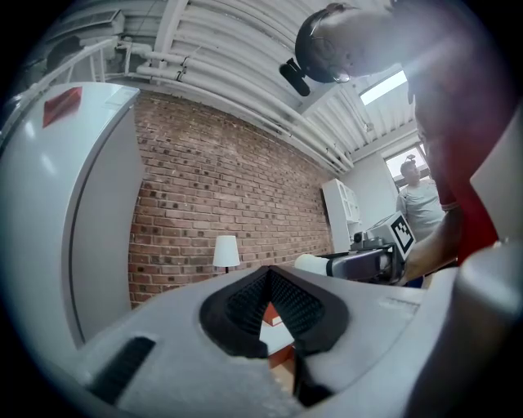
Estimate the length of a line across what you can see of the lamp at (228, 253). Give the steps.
Physical size ≈ 13.5 cm
Edges: (214, 253), (238, 253)
Size in the image = 238 − 214 = 24 px
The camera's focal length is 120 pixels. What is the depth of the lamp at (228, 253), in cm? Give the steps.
Depth = focal length × physical size / size in the image = 120 × 13.5 / 24 = 67.5 cm
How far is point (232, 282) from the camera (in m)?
0.076
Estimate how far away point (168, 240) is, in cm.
64.6
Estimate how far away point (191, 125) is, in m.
0.938
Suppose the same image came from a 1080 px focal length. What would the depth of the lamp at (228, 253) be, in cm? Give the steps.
Depth = focal length × physical size / size in the image = 1080 × 13.5 / 24 = 607.5 cm
